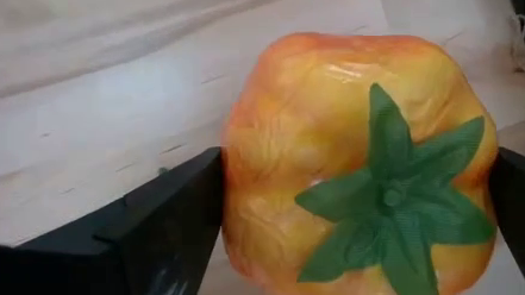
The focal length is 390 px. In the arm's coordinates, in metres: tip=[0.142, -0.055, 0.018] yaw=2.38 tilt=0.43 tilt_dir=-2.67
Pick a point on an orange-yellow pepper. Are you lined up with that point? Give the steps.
Orange-yellow pepper: at (358, 169)
Going straight down, the gripper lands at: (359, 165)
Offset right in the picture ≈ -0.006 m
Offset up in the picture ≈ 0.002 m
Picture right, in the arm's axes = (cos(yaw), sin(yaw)) = (cos(2.38), sin(2.38)) = (-0.724, 0.690)
Picture up, in the arm's axes = (-sin(yaw), cos(yaw)) = (-0.690, -0.724)
Move = offset right · picture right + offset up · picture up = -0.006 · (-0.724, 0.690) + 0.002 · (-0.690, -0.724) = (0.003, -0.006) m
New position = tip + move = (0.142, -0.055) + (0.003, -0.006) = (0.145, -0.061) m
Distance to move = √(0.003² + (-0.006)²) = 0.007 m
Lined up (within 0.02 m)? 0.007 < 0.02, so yes
